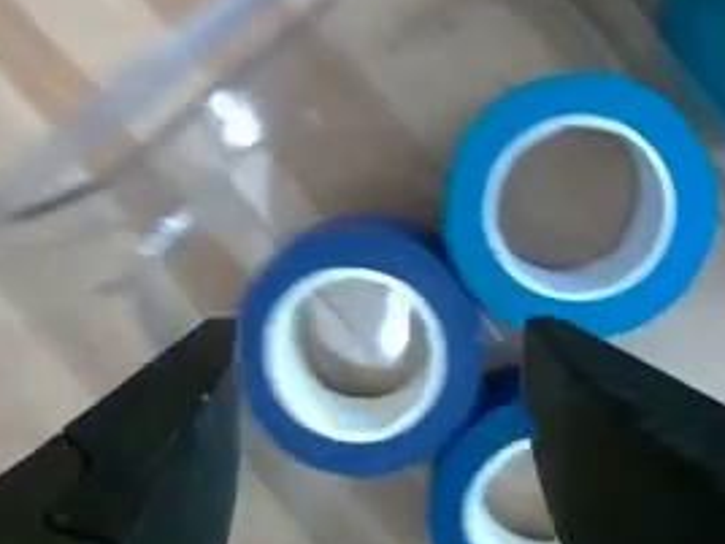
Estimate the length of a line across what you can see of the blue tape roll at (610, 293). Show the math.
True span: about 6.0 cm
Edge pixels: (445, 205), (715, 205)
Apparent span = 715 - 445 = 270 px
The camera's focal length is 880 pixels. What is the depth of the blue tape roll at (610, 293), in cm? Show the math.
Distance = focal length * true span / apparent span = 880 * 6.0 / 270 = 19.6 cm
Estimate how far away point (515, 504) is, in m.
0.218
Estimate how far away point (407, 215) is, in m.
0.234
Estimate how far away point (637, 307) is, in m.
0.200
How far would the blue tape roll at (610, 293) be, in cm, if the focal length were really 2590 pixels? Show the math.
Distance = focal length * true span / apparent span = 2590 * 6.0 / 270 = 57.6 cm
